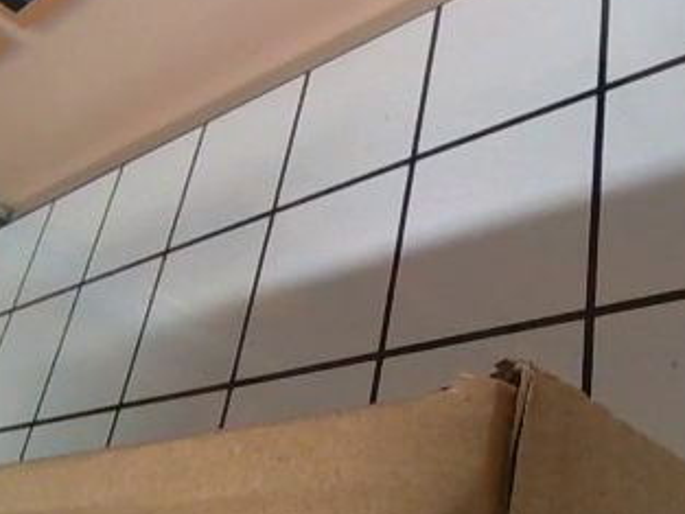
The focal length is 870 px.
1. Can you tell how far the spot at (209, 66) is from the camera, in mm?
595
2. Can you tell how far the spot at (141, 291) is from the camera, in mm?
542
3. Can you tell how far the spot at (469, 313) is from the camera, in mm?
336
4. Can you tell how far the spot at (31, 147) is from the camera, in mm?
734
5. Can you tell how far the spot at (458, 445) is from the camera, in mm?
99
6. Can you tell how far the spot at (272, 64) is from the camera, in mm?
562
